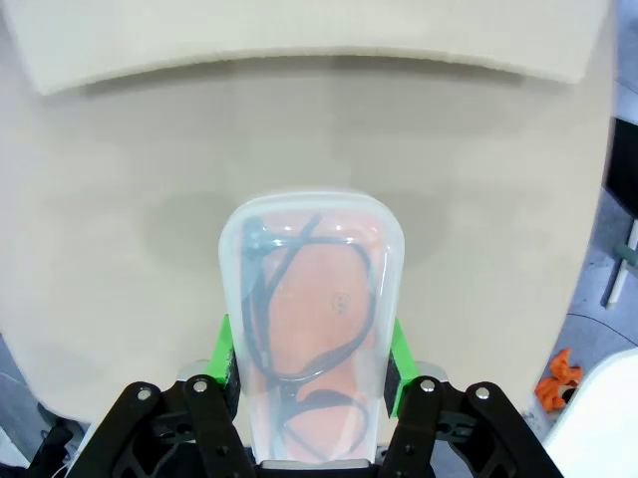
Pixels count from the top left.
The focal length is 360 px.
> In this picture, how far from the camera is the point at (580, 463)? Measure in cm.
Estimated at 43.6 centimeters.
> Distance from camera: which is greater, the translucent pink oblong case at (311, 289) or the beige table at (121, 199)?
The beige table is the more distant one.
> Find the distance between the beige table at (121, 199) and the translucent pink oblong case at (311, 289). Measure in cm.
Just about 19.1 centimeters.
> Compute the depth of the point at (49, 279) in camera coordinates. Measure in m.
Approximately 0.265 meters.
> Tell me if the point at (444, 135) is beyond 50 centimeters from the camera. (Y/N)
N.
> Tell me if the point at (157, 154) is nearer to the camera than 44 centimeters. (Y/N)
Y.
